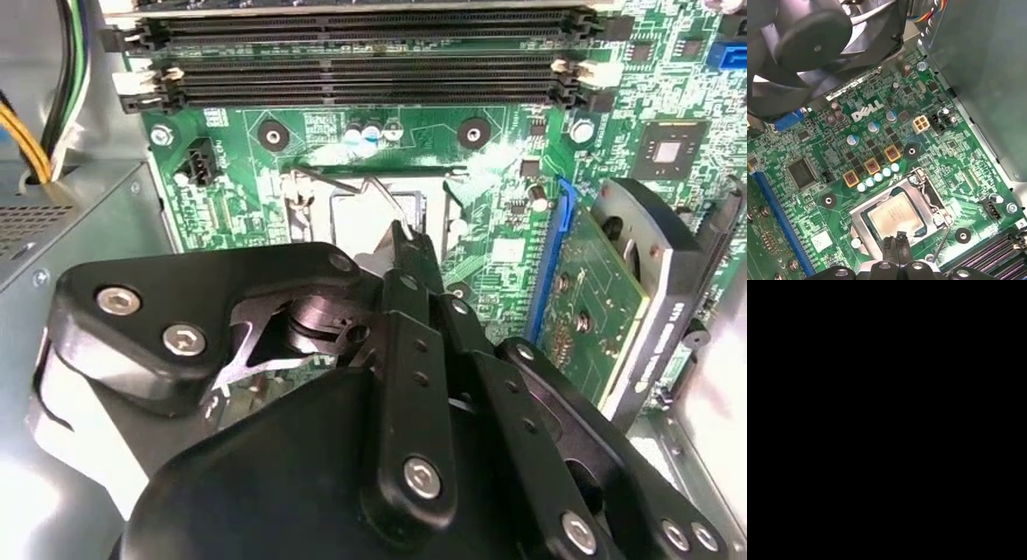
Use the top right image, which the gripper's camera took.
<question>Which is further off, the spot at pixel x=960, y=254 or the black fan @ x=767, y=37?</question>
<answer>The spot at pixel x=960, y=254.</answer>
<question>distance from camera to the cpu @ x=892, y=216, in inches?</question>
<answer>7.7 inches.</answer>
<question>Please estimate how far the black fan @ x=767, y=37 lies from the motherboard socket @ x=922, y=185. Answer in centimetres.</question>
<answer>14.6 centimetres.</answer>
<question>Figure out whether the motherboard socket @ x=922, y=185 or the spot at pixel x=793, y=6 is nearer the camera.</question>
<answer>The spot at pixel x=793, y=6.</answer>
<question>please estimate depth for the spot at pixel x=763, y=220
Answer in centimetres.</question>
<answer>16.9 centimetres.</answer>
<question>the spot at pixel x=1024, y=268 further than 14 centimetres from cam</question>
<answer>Yes.</answer>
